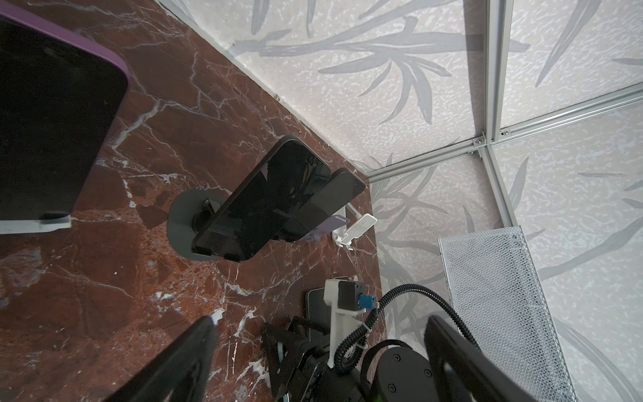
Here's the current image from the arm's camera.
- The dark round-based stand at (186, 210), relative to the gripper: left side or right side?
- Left.
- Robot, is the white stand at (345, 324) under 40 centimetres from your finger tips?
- Yes.
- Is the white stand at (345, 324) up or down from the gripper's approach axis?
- Down.
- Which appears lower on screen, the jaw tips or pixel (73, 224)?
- The jaw tips.
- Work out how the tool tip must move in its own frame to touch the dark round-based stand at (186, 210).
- Left 15.7 centimetres, then down 4.3 centimetres, then forward 17.7 centimetres.
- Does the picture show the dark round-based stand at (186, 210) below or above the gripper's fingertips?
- Above.
